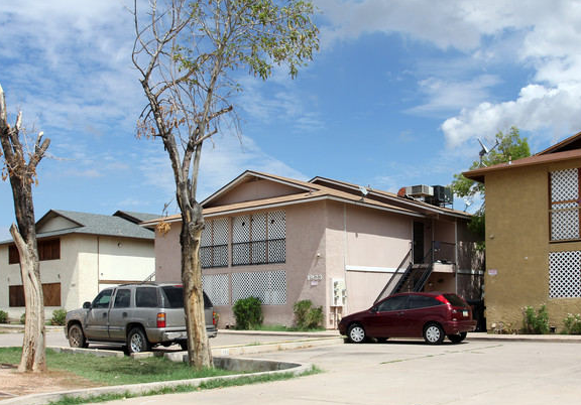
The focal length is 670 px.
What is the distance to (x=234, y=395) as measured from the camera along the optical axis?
9.47 meters

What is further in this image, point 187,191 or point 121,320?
point 121,320

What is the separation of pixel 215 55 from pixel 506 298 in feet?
45.3

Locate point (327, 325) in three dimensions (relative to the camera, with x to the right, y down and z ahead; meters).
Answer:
(1.39, 4.66, 25.41)

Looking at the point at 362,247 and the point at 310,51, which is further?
the point at 362,247

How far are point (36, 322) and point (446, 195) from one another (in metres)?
24.1

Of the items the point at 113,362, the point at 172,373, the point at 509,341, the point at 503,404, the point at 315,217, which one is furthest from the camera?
the point at 315,217

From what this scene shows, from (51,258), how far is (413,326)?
91.0 feet

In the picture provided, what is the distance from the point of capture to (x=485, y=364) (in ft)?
42.7

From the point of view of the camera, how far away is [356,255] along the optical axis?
88.9 feet

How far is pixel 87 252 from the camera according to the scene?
3816 centimetres

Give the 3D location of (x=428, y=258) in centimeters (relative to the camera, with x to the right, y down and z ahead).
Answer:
(626, 255, 3061)

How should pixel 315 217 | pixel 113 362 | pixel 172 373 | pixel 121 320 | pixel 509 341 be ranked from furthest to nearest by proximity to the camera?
pixel 315 217, pixel 509 341, pixel 121 320, pixel 113 362, pixel 172 373

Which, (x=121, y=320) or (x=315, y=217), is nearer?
(x=121, y=320)

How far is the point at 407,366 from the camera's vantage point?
13.0m

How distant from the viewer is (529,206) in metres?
21.8

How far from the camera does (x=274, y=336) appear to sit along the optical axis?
24.0 meters

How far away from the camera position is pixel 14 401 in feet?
27.6

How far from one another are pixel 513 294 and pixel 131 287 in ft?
40.7

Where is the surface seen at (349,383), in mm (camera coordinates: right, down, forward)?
(928, 2849, 10611)

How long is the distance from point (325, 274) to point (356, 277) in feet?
6.13

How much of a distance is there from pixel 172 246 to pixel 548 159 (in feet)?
59.6

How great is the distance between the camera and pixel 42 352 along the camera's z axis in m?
12.0
